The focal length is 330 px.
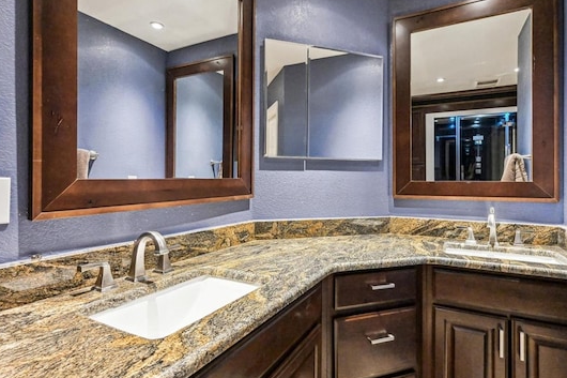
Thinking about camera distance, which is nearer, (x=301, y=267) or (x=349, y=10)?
(x=301, y=267)

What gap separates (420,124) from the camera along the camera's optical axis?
197cm

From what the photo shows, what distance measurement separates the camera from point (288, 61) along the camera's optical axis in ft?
6.14

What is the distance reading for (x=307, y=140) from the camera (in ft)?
6.25

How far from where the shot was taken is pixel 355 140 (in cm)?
199

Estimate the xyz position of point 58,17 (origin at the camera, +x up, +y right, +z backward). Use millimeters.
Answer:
(478, -627, -926)

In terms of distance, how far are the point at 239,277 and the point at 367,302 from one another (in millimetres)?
597

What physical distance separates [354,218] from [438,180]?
55cm

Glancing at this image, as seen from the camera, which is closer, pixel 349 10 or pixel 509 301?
pixel 509 301

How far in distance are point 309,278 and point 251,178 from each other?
2.64 ft

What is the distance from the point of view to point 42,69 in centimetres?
90

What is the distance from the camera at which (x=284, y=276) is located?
1163 mm

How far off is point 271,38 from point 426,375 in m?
1.91

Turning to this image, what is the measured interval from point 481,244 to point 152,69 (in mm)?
1804

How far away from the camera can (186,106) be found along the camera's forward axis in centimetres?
138

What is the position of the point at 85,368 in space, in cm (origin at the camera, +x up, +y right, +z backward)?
(-32, -35, -60)

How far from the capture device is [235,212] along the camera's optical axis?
1.76 m

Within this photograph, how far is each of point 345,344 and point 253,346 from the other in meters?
0.67

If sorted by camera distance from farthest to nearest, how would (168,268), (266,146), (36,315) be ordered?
(266,146) → (168,268) → (36,315)

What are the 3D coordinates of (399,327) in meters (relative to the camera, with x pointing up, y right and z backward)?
(-0.62, 0.53, -1.47)

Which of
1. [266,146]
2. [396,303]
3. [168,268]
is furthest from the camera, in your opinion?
[266,146]

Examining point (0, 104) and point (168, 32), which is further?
point (168, 32)

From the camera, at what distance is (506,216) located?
180cm
